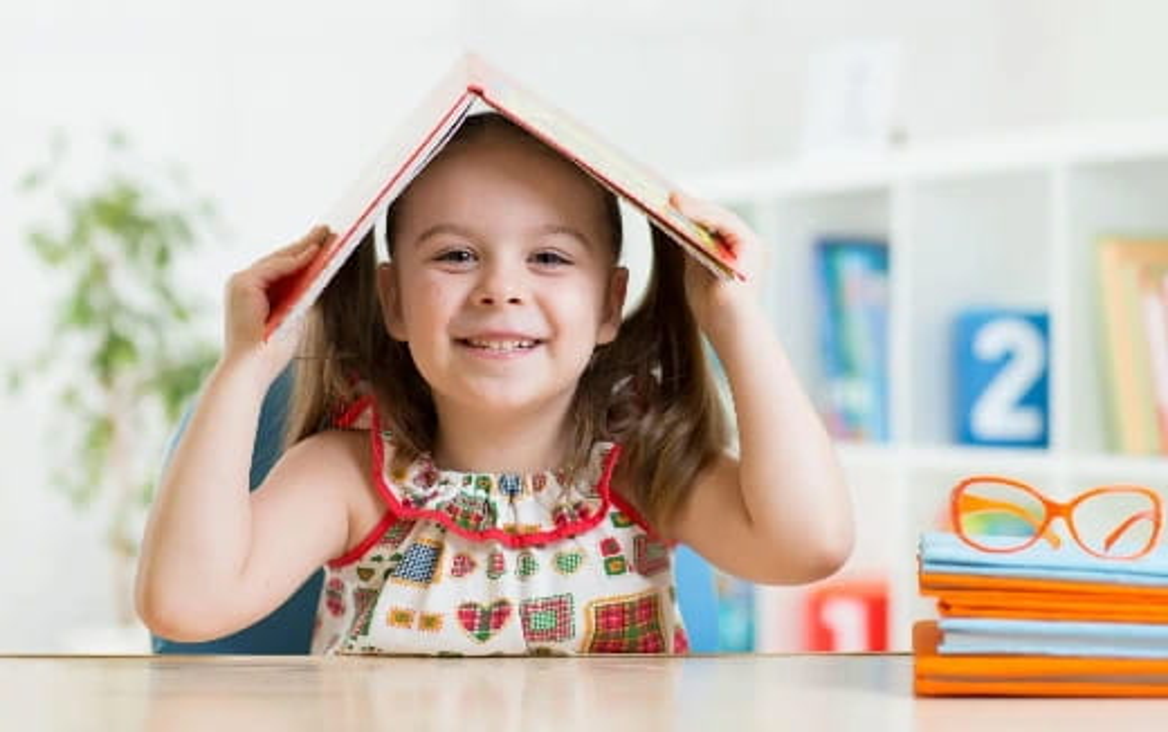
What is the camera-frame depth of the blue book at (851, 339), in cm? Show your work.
Opposite edges: (851, 237), (851, 439)
Real size across the view ≈ 26.2 cm
Apparent size = 439 - 237 = 202 px
Focal length ≈ 2650 px
Distance = focal length · real size / apparent size = 2650 · 26.2 / 202 = 343.7 cm
